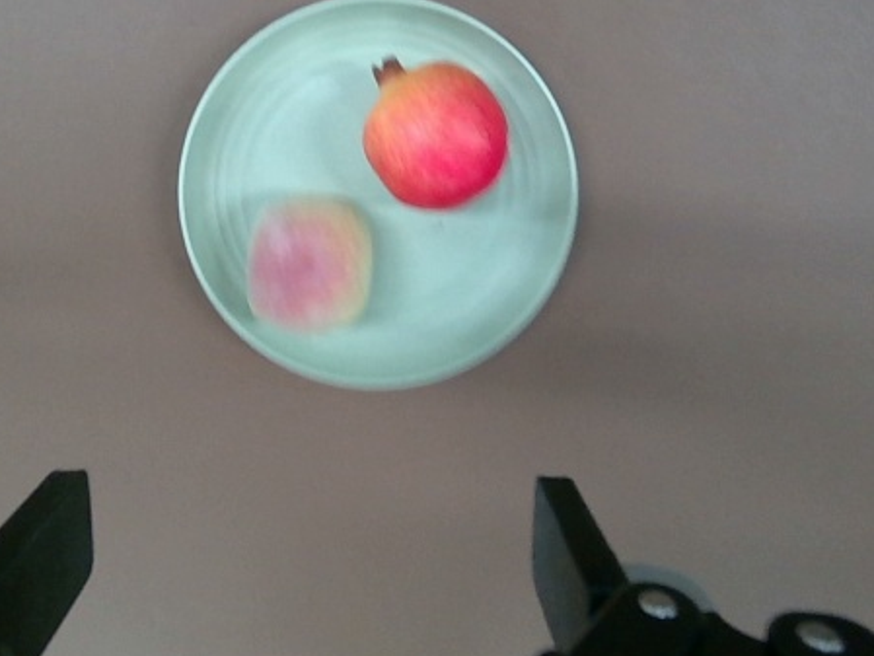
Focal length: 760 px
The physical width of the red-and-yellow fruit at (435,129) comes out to 2.9 inches.
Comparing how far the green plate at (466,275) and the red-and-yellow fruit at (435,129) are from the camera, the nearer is the red-and-yellow fruit.
